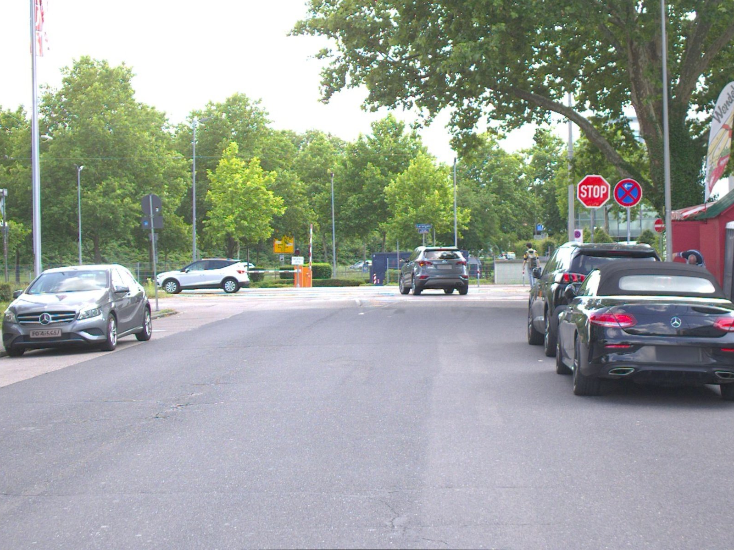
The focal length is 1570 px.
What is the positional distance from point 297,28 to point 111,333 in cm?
2317

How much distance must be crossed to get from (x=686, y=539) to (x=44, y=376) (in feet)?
44.4

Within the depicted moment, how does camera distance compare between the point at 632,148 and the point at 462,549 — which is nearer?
the point at 462,549

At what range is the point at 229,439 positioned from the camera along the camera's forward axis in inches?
503

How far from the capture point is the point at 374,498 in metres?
9.75

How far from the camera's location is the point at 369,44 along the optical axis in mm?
45746

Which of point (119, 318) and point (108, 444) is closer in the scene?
point (108, 444)

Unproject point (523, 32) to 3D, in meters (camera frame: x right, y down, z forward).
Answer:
(4.06, -6.28, 40.85)

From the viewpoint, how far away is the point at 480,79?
155 ft

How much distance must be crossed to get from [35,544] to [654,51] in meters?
36.1

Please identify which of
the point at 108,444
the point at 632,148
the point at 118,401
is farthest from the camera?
the point at 632,148

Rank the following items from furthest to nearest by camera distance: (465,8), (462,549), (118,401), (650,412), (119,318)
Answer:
(465,8)
(119,318)
(118,401)
(650,412)
(462,549)

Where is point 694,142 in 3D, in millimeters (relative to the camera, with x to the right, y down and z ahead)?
(9226, -3700, 44287)

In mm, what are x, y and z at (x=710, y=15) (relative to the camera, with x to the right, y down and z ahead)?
(10400, -7796, 47541)

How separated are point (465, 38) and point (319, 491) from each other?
36204 millimetres

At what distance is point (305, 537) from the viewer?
27.5ft

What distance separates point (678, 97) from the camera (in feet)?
146

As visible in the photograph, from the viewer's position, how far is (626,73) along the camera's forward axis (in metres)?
48.9

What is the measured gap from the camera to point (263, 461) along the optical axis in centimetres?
1151

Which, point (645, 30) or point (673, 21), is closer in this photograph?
point (645, 30)

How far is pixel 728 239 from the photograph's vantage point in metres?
38.5

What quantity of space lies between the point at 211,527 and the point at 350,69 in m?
40.3

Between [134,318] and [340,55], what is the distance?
24.4m
